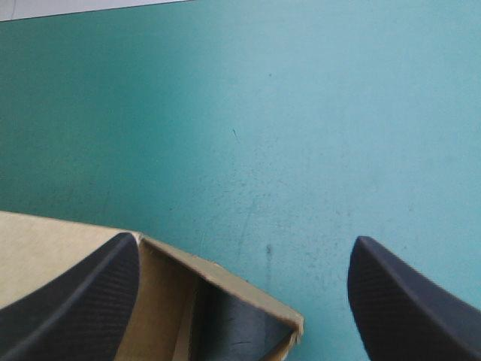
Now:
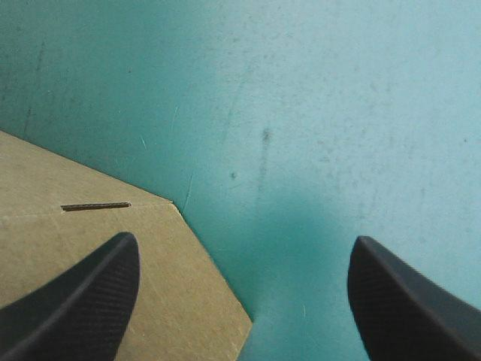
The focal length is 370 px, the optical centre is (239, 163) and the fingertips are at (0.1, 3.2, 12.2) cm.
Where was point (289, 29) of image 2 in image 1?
[278, 176]
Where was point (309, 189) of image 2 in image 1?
[303, 289]
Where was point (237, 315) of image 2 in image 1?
out of view
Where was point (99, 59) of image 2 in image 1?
[149, 202]
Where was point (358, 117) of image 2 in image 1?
[331, 234]
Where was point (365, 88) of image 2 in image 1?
[333, 214]
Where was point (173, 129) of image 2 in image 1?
[202, 249]
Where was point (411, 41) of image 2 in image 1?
[359, 182]
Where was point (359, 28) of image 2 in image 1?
[324, 175]
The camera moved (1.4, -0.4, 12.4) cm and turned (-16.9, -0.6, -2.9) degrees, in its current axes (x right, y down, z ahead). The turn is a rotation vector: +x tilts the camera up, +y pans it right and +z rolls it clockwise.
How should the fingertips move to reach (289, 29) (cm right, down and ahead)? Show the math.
In image 1: (278, 176)
Lens distortion: small
Without the rotation = (278, 176) rotated by (16.9, 0.6, 2.9) degrees = (285, 67)
Disparity in y = 67 − 29 = 38 px
Pixels from centre = 67 − 163 = -96 px
Depth = (focal length × move down − pixels from centre × move ahead) / disparity = (370 × (-0.4) − (-96) × 12.4) / 38 = (-148 − (-1190.4)) / 38 = 1042.4 / 38 = 27.4 cm
Right of the camera = (x − centre x) × depth / focal length = (289 − 239) × 27.4 / 370 = 3.7 cm
Down from the camera = (y − centre y) × depth / focal length = (29 − 163) × 27.4 / 370 = -9.9 cm
Offset = (right, down, depth) − fingertips = (3.7, -9.9, 27.4) − (0.1, 3.2, 12.2) = (3.6, -13.1, 15.2) cm
Is that point where the fingertips would close? no
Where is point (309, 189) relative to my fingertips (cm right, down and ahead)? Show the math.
In image 1: (303, 289)
Lens distortion: small, but the parallax is too slight for a reliable depth
Depth by eye ≈ 26.4 cm
Right of the camera = (x − centre x) × depth / focal length = (309 − 239) × 26.4 / 370 = 5.0 cm
Down from the camera = (y − centre y) × depth / focal length = (189 − 163) × 26.4 / 370 = 1.9 cm
Offset = (right, down, depth) − fingertips = (5.0, 1.9, 26.4) − (0.1, 3.2, 12.2) = (4.9, -1.3, 14.2) cm
Is that point where the fingertips would close? no
